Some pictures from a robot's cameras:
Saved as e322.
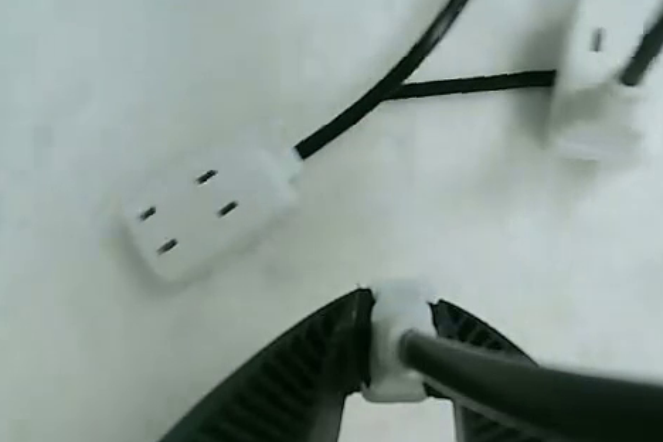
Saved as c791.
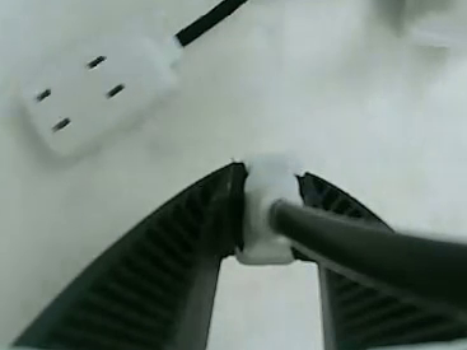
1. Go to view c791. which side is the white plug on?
Left.
